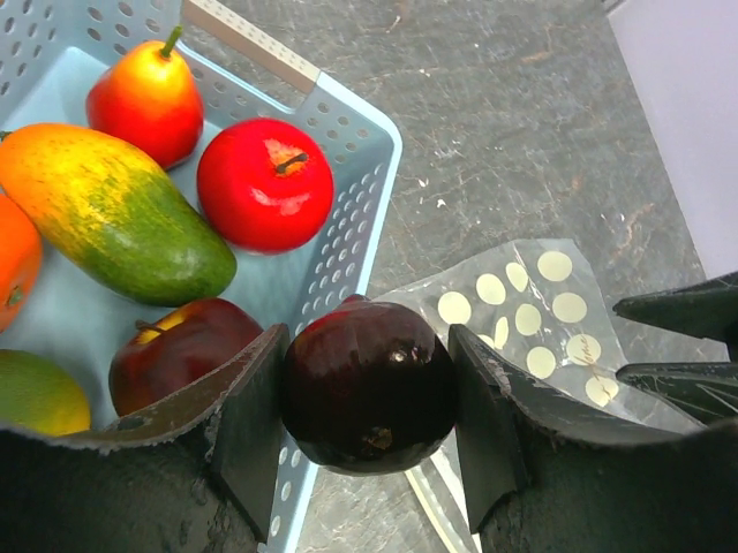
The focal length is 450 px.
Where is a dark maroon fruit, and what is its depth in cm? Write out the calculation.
Pixel: (370, 398)
Opposite edges: (318, 320), (419, 462)
Apparent size = √((419 − 318)² + (462 − 320)²) = 174 px
Real size ≈ 4.8 cm
Depth = focal length × real size ÷ apparent size = 450 × 4.8 ÷ 174 = 12.4 cm
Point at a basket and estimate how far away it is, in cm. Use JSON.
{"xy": [58, 43], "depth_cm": 25.9}
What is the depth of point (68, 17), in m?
0.251
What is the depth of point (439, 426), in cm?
12.2
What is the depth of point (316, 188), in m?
0.258
